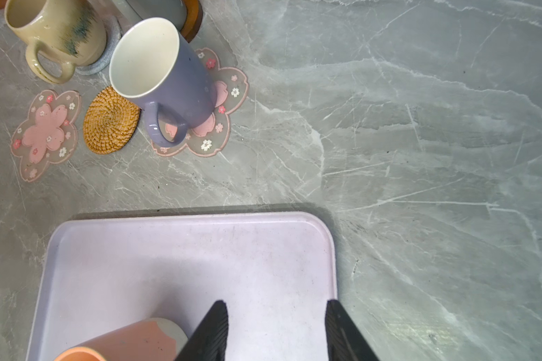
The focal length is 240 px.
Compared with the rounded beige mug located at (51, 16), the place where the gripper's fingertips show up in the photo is lower.
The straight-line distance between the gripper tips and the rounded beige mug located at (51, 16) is 0.442 metres.
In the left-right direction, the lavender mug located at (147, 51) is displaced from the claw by 0.153 metres to the left.
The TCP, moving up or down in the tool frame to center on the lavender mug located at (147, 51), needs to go 0.089 metres up.
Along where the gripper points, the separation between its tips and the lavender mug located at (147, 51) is 0.243 metres.
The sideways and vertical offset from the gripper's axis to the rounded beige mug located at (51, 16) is 0.298 metres to the left and 0.128 metres up.
